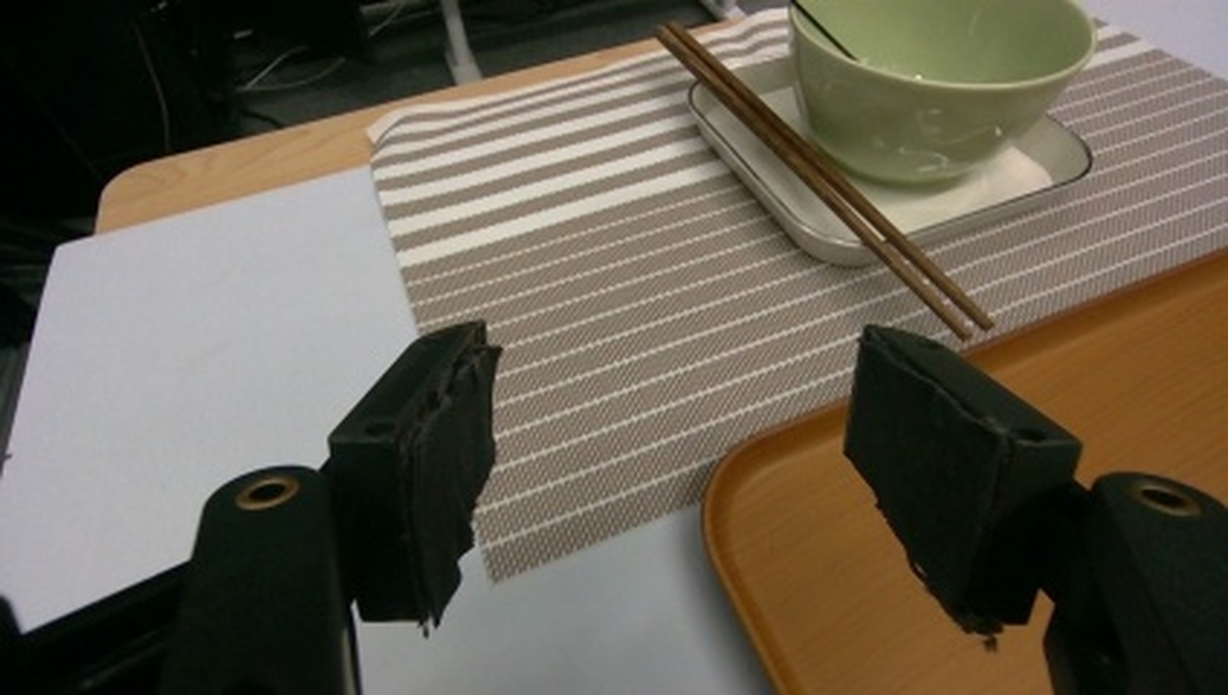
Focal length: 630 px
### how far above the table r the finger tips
0.099 m.

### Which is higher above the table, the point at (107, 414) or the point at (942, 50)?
The point at (942, 50).

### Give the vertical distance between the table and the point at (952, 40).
0.040 m.

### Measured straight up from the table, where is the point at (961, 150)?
0.036 m.

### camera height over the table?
0.191 m.

